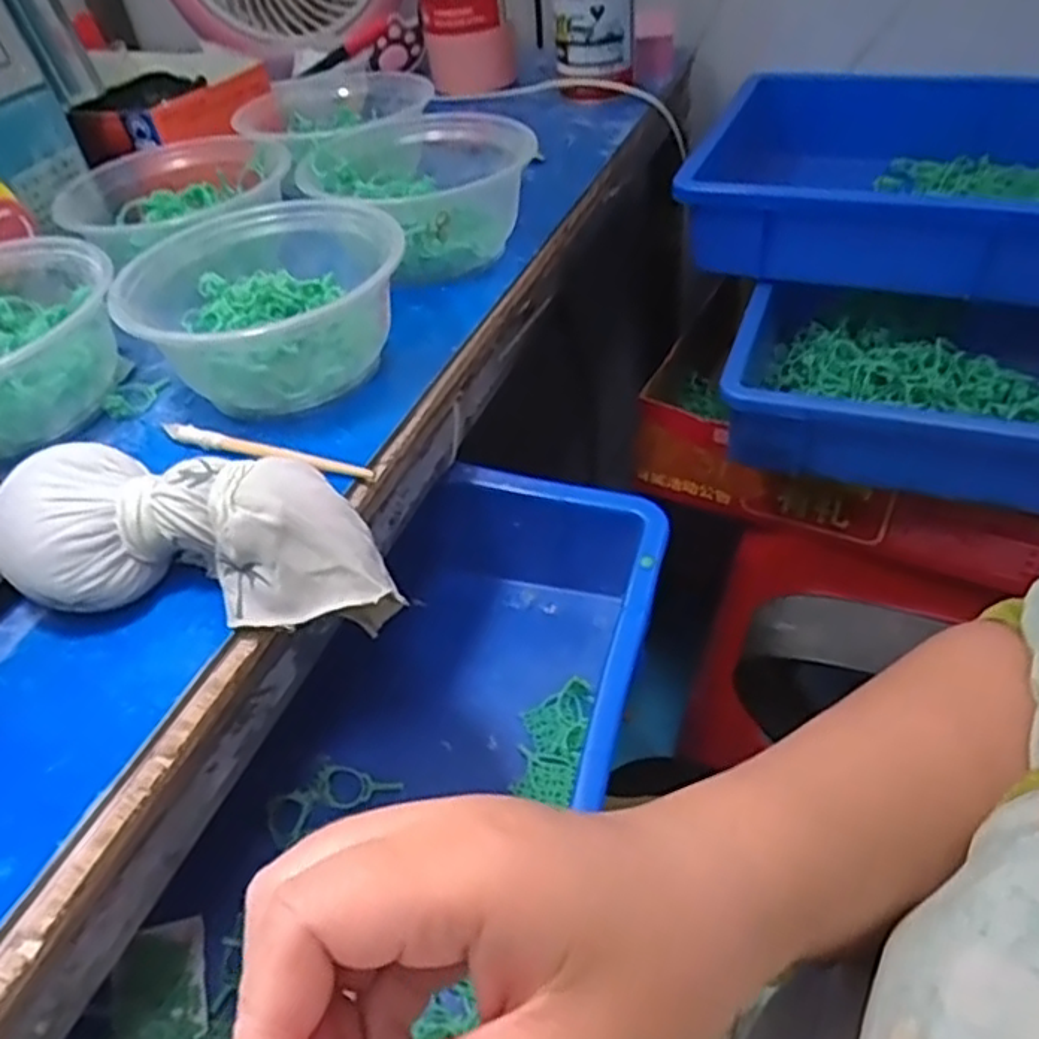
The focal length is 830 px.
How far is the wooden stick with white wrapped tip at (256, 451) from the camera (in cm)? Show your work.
Endpoints: (164, 429), (375, 479)
Actual size ≈ 9.8 cm
Size in pixels = √((375 − 164)² + (479 − 429)²) = 217 px
Distance = focal length × actual size ÷ size in pixels = 830 × 9.8 ÷ 217 = 37.5 cm
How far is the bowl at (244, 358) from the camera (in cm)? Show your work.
Endpoints: (109, 308), (390, 308)
Actual size ≈ 14.4 cm
Size in pixels = 390 − 109 = 281 px
Distance = focal length × actual size ÷ size in pixels = 830 × 14.4 ÷ 281 = 42.5 cm
